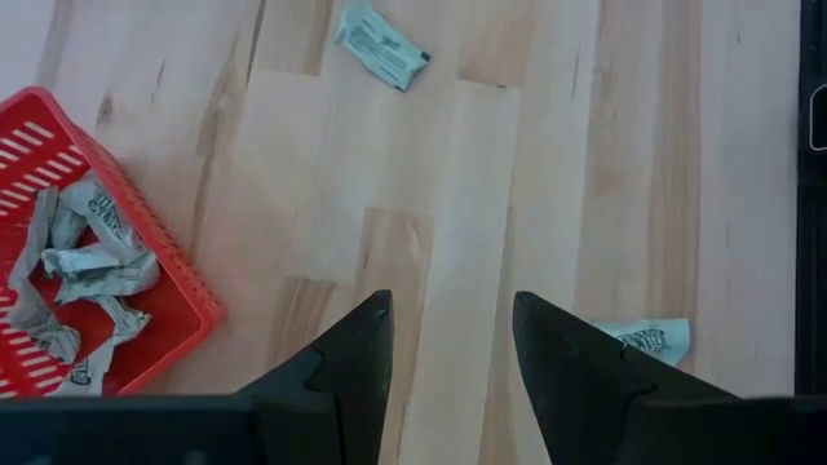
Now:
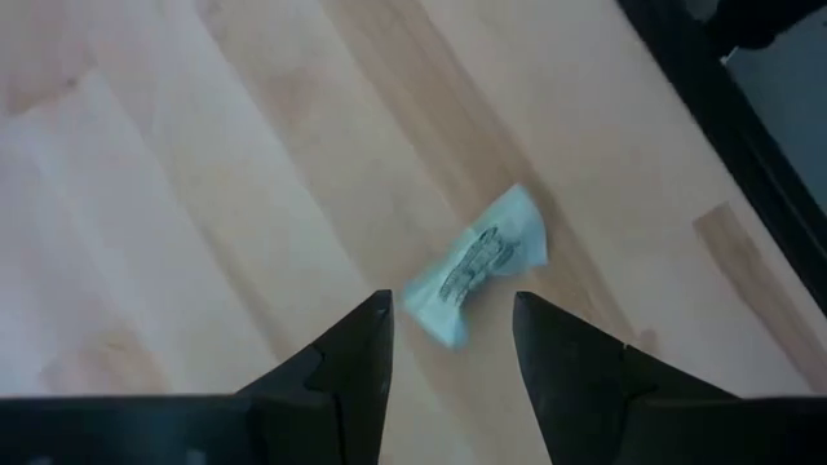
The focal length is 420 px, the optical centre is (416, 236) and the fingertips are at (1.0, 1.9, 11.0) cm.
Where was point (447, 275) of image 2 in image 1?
[619, 334]
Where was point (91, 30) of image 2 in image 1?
[533, 61]
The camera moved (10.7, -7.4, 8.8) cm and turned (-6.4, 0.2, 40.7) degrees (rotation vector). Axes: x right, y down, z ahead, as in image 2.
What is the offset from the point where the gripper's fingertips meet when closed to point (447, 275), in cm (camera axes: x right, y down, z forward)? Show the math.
Match in image 1: (619, 334)
Lens distortion: small
Without the rotation = (619, 334) rotated by (6.4, -0.2, -40.7) degrees = (616, 135)
Disparity in x = 616 − 447 = 169 px
Pixels from centre = 616 − 416 = 200 px
Depth = (focal length × move right − pixels from centre × move ahead) ÷ disparity = (420 × 10.7 − 200 × 8.8) ÷ 169 = (4494 − 1760) ÷ 169 = 2734 ÷ 169 = 16.2 cm
Right of the camera = (x − centre x) × depth ÷ focal length = (447 − 416) × 16.2 ÷ 420 = 1.2 cm
Down from the camera = (y − centre y) × depth ÷ focal length = (275 − 236) × 16.2 ÷ 420 = 1.5 cm
From the fingertips = (right, down, depth) − fingertips = (1.2, 1.5, 16.2) − (1.0, 1.9, 11.0) = (0.2, -0.4, 5.2) cm
Between the fingers? no
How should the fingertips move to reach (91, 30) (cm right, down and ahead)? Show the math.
Match in image 1: (533, 61)
Lens distortion: small
Without the rotation = (533, 61) rotated by (6.4, -0.2, -40.7) degrees = (371, -30)
Disparity in x = 371 − 91 = 280 px
Pixels from centre = 371 − 416 = -45 px
Depth = (focal length × move right − pixels from centre × move ahead) ÷ disparity = (420 × 10.7 − (-45) × 8.8) ÷ 280 = (4494 − (-396)) ÷ 280 = 4890 ÷ 280 = 17.5 cm
Right of the camera ≈ -13.8 cm
Down from the camera ≈ -8.7 cm
From the fingertips = (right, down, depth) − fingertips = (-13.8, -8.7, 17.5) − (1.0, 1.9, 11.0) = (-14.8, -10.6, 6.5) cm
Between the fingers? no
